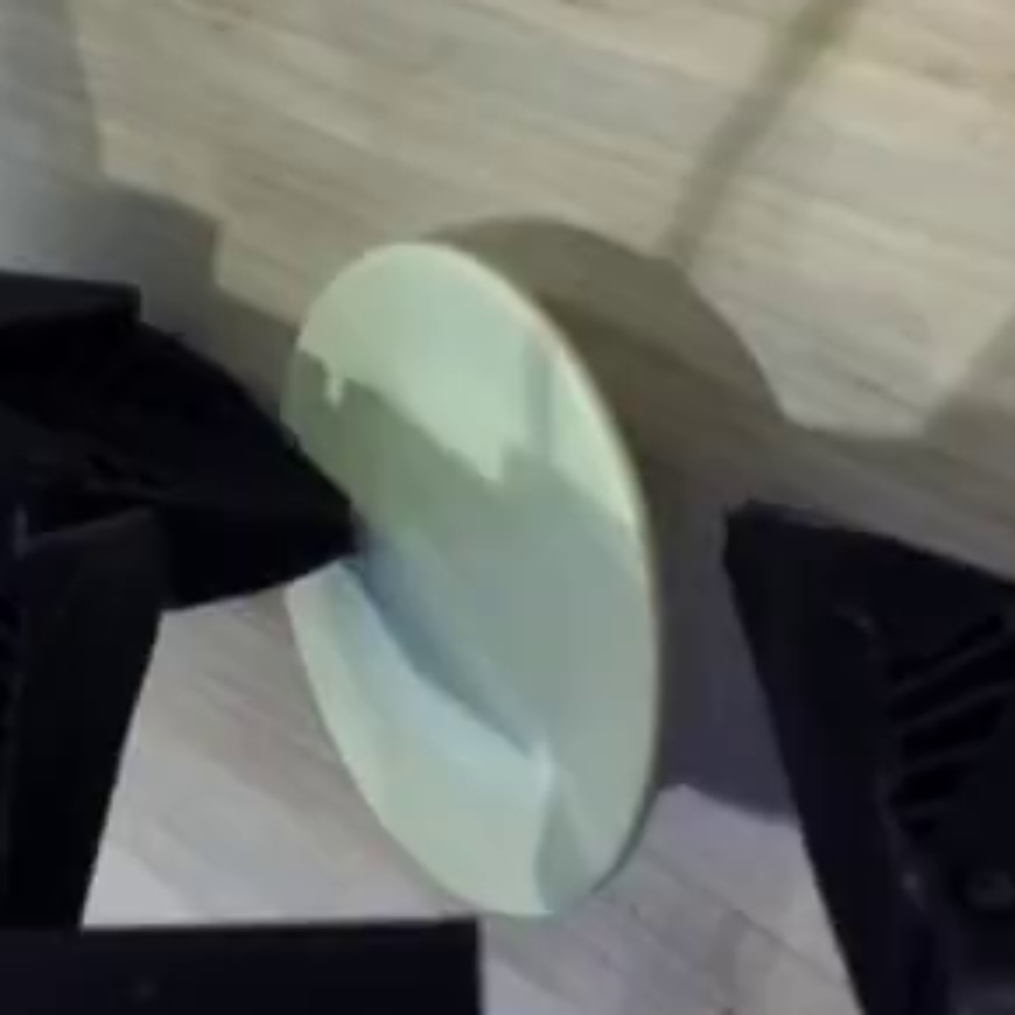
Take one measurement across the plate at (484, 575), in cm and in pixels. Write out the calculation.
True size: about 11.4 cm
Opposite edges: (441, 244), (501, 910)
Size in pixels = sqrt((501 - 441)^2 + (910 - 244)^2) = 669 px
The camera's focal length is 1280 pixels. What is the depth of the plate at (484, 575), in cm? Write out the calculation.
Distance from the camera = focal length * true size / size in pixels = 1280 * 11.4 / 669 = 21.8 cm
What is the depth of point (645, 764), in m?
0.183
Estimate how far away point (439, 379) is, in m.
0.213
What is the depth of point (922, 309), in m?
0.192
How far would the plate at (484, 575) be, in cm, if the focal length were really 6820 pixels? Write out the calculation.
Distance from the camera = focal length * true size / size in pixels = 6820 * 11.4 / 669 = 116.2 cm
